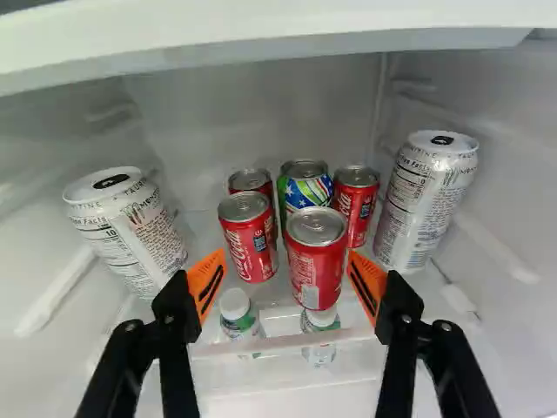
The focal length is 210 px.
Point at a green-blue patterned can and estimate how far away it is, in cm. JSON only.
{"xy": [304, 187], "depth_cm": 22.3}
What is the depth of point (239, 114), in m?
0.33
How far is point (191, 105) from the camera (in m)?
0.32
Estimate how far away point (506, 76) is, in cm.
15.5
